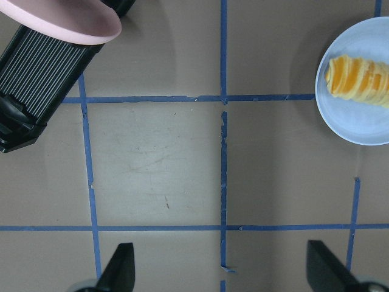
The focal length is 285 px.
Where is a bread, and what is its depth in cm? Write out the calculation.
Position in the image: (362, 79)
Edges: (355, 101), (364, 58)
Size in the image = √((364 − 355)² + (101 − 58)²) = 44 px
Real size ≈ 6.7 cm
Depth = focal length × real size ÷ size in the image = 285 × 6.7 ÷ 44 = 43.4 cm
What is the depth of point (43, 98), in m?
0.465
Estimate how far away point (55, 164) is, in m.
0.515
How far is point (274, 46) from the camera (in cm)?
46.1
